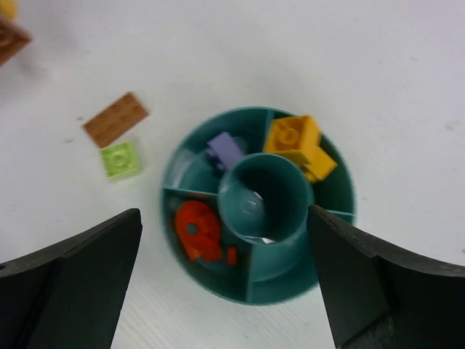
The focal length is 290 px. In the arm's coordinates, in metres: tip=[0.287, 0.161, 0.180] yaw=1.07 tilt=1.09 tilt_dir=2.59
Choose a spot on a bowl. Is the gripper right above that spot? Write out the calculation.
Bowl: at (283, 283)
Going straight down, the gripper lands at: (220, 219)
Error right in the picture ~ 0.052 m
Error up in the picture ~ -0.048 m
Picture right, in the arm's axes = (cos(yaw), sin(yaw)) = (cos(1.07), sin(1.07)) = (0.480, 0.877)
Picture up, in the arm's axes = (-sin(yaw), cos(yaw)) = (-0.877, 0.480)
Move = error right * picture right + error up * picture up = 0.052 * (0.480, 0.877) + (-0.048) * (-0.877, 0.480) = (0.067, 0.023) m
New position = tip + move = (0.287, 0.161) + (0.067, 0.023) = (0.354, 0.184) m
Distance to move = sqrt(0.067**2 + 0.023**2) = 0.071 m
Lined up (within 0.02 m)? 0.071 >= 0.02, so no
